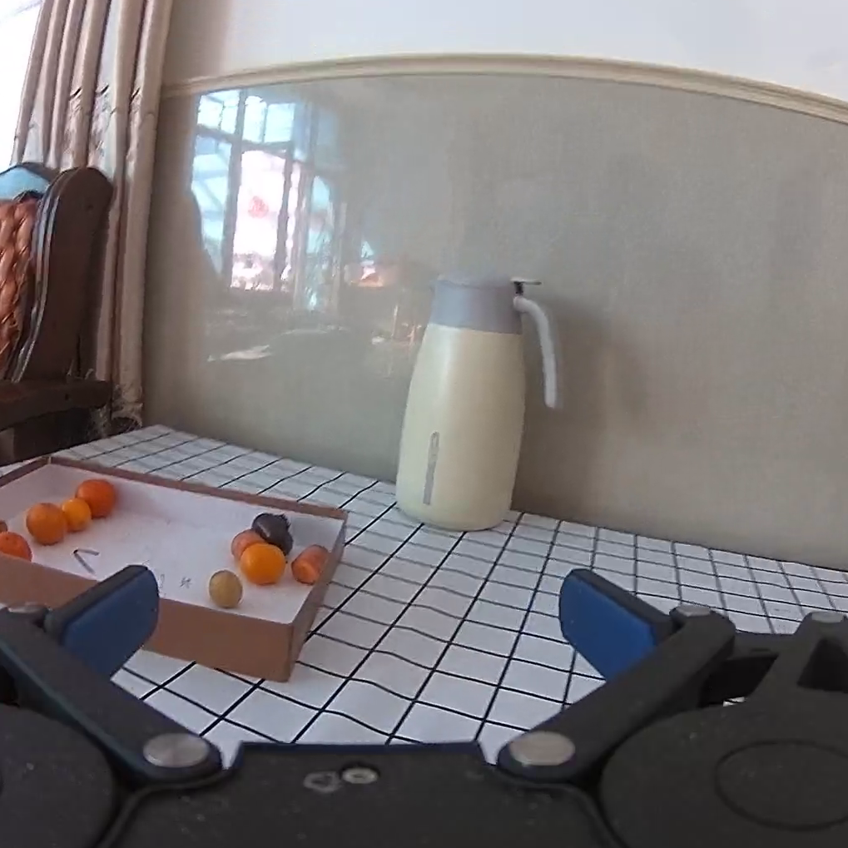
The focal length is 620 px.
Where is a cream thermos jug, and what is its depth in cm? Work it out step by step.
Position in the image: (464, 436)
Endpoints: (459, 531), (505, 277)
Apparent size = sqrt((505 - 459)**2 + (531 - 277)**2) = 258 px
Actual size ~ 27.5 cm
Distance from the camera = focal length * actual size / apparent size = 620 * 27.5 / 258 = 66.1 cm
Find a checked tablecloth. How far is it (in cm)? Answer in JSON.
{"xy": [543, 611], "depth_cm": 50.6}
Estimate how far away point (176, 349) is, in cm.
96.7
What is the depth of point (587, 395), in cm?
72.1
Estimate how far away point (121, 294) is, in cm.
93.0
